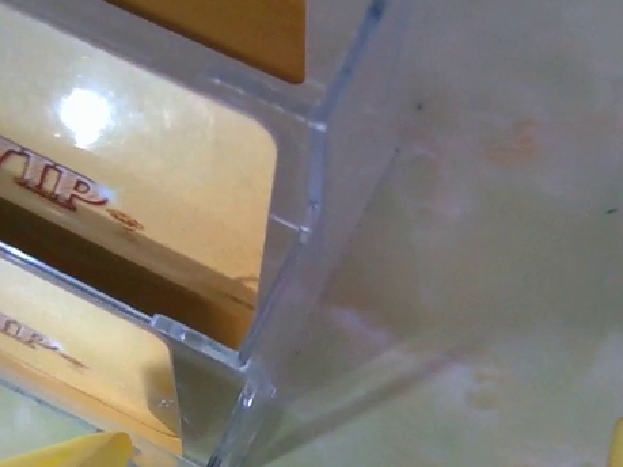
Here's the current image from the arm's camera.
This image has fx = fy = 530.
The table at (576, 189) is at a depth of 12.0cm.
The spot at (534, 372) is at a depth of 11.2cm.
The spot at (466, 12) is at a depth of 13.1cm.
The spot at (604, 311) is at a depth of 11.4cm.
The spot at (555, 136) is at a depth of 12.3cm.
The spot at (439, 151) is at a depth of 12.4cm.
